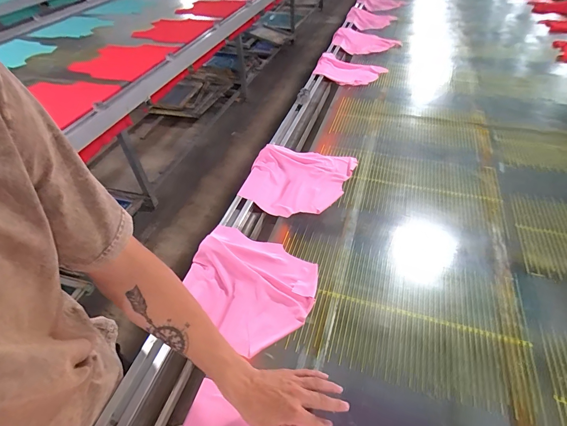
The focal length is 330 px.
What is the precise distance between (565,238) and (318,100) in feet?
3.41

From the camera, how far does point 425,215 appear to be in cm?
86.1

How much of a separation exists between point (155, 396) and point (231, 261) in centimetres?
28.0

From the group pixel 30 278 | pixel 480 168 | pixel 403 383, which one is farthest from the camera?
pixel 480 168

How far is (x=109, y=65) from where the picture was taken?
1971 mm

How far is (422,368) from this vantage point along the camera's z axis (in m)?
0.58

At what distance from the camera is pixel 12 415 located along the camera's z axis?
0.28 meters

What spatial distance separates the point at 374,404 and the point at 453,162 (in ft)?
2.60

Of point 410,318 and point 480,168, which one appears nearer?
point 410,318

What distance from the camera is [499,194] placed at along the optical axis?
939mm

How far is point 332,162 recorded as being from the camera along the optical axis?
1039mm

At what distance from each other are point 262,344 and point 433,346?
320 mm

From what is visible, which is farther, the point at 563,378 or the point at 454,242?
the point at 454,242

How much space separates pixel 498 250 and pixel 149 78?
1452mm

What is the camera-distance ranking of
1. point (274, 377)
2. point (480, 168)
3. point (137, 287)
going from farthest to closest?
point (480, 168)
point (274, 377)
point (137, 287)

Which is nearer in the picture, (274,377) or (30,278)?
(30,278)

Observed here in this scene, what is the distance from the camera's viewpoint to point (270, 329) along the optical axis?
63.8cm

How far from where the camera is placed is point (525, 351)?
1.961ft

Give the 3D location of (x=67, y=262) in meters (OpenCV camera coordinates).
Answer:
(-0.224, 0.051, 0.343)

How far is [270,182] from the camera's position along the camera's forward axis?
0.96 metres

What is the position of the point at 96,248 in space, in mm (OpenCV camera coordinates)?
(-201, 39, 354)

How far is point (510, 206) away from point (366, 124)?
1.860ft

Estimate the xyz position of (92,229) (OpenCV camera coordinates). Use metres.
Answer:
(-0.200, 0.018, 0.345)
